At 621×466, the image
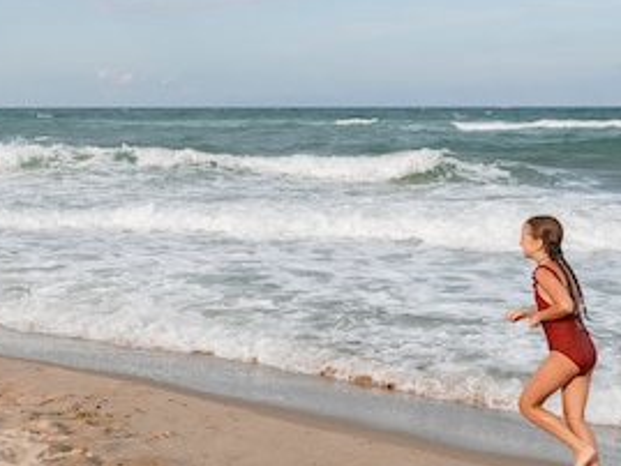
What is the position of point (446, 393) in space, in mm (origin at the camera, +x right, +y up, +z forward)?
(939, -1123, 7990)

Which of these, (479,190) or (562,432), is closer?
(562,432)

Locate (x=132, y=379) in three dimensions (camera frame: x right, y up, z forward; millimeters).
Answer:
(-1283, -1061, 7955)

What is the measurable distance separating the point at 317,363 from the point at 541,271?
3.08 m

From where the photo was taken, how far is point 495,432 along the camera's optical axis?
712 centimetres

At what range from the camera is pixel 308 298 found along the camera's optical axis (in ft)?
35.1

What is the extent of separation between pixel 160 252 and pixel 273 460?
26.2 feet

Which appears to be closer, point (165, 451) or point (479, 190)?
point (165, 451)

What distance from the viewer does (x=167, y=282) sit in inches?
449

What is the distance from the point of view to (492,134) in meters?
42.5

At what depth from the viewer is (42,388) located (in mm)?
7052

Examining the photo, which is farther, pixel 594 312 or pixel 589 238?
pixel 589 238

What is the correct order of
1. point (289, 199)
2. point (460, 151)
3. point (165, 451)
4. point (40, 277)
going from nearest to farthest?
1. point (165, 451)
2. point (40, 277)
3. point (289, 199)
4. point (460, 151)

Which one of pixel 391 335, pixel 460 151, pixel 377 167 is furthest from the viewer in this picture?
pixel 460 151

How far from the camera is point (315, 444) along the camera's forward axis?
6.13 metres

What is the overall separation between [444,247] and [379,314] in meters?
4.75

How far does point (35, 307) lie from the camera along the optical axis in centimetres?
1029

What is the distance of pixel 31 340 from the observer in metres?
9.32

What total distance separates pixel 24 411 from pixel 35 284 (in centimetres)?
493

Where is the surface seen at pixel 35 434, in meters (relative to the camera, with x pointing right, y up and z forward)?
(-1.48, -1.09, 5.89)

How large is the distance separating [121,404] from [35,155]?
21.5 metres

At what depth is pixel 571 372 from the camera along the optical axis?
5.89 metres

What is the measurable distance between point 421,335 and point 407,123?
144 feet
